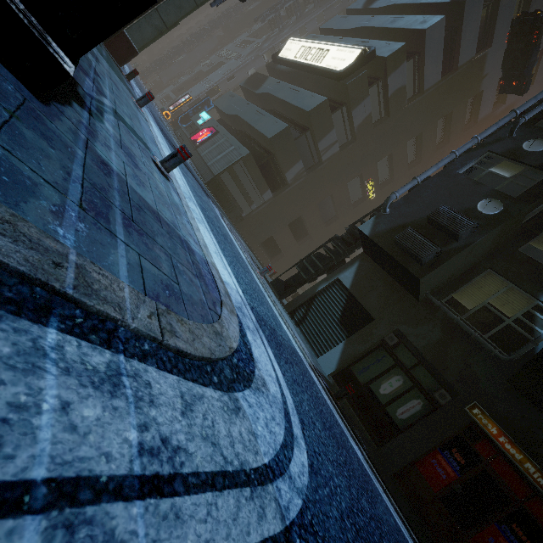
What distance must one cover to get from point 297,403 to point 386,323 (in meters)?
7.11

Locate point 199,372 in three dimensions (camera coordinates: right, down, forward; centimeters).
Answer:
(-42, 59, 160)

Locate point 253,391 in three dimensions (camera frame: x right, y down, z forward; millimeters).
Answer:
(-146, 959, 2168)

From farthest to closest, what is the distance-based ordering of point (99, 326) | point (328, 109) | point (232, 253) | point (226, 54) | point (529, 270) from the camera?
point (226, 54) → point (328, 109) → point (529, 270) → point (232, 253) → point (99, 326)

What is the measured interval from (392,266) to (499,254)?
344cm

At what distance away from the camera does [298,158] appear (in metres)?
19.2

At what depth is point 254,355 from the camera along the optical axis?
285 centimetres

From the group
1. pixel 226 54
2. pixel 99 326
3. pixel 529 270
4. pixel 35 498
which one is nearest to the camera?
pixel 35 498

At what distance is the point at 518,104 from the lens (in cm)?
2527

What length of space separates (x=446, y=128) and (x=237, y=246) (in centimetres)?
2491

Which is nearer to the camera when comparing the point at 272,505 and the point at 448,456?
the point at 272,505

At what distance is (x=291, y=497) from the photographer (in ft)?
5.24

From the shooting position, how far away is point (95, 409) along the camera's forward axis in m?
0.82

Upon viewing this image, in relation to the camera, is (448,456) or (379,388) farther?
(379,388)

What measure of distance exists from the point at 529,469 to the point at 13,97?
10.3 metres

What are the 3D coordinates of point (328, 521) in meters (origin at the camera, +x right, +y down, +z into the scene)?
(0.39, 1.72, 1.87)

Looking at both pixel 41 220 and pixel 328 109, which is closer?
pixel 41 220

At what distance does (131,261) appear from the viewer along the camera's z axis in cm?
162

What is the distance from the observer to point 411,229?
28.6 ft

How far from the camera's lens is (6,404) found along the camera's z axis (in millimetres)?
625

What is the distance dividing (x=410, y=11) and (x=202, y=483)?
1192 inches

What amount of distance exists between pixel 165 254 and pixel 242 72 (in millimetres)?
45346

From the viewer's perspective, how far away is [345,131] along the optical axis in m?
19.9
